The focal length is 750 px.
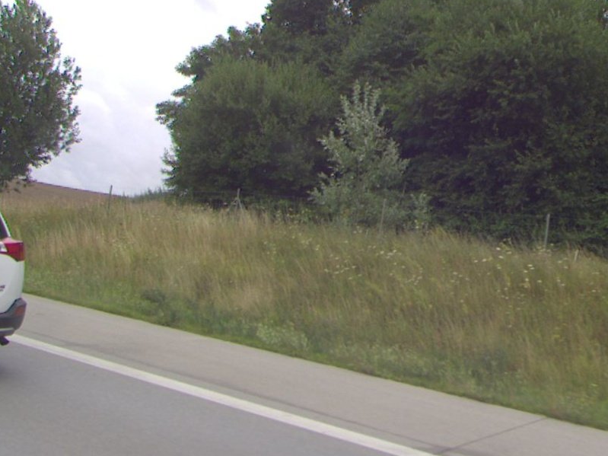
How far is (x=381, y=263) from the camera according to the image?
16915mm

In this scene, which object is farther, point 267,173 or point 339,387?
point 267,173

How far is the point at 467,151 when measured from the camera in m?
35.2

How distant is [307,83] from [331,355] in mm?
27376

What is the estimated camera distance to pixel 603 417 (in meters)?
7.90

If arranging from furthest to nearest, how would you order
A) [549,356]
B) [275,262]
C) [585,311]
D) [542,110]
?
[542,110] → [275,262] → [585,311] → [549,356]

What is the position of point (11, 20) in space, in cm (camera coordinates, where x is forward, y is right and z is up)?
(3851, -1394, 960)

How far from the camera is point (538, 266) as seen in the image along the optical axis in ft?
50.3

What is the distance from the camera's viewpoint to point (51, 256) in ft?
67.5

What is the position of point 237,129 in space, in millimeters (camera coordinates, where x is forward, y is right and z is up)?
(38005, -3159, 4693)

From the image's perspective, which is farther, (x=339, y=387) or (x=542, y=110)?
(x=542, y=110)

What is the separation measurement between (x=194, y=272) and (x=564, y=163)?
16493 mm

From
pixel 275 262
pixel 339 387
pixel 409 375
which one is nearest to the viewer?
pixel 339 387

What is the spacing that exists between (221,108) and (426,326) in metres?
24.8

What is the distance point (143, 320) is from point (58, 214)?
13.5m

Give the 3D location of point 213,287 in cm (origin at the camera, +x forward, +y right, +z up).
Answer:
(1745, -201, -132)

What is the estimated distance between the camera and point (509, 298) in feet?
45.7

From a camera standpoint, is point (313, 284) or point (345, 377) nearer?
point (345, 377)

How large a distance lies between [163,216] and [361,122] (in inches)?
268

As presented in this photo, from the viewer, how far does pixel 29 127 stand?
118 ft

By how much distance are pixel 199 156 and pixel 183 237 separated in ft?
53.2

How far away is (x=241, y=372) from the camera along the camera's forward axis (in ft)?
28.0

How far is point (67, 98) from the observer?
37.4m
